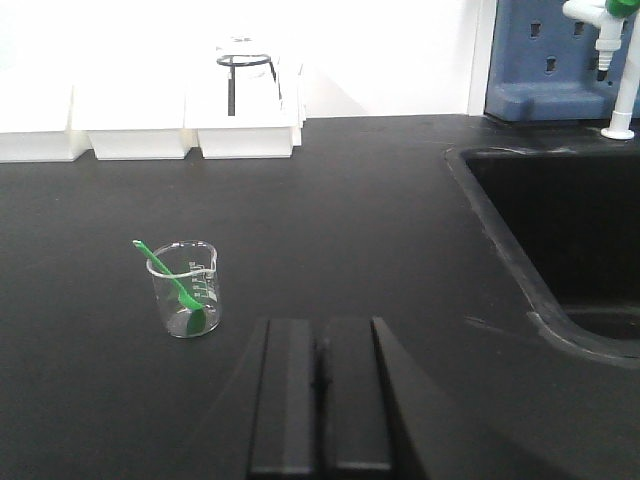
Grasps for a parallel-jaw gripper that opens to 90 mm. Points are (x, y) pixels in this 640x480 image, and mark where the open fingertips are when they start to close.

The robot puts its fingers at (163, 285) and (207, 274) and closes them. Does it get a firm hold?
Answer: No

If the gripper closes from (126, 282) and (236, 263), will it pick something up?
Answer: Yes

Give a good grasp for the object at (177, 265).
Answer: [[129, 281], [232, 259]]

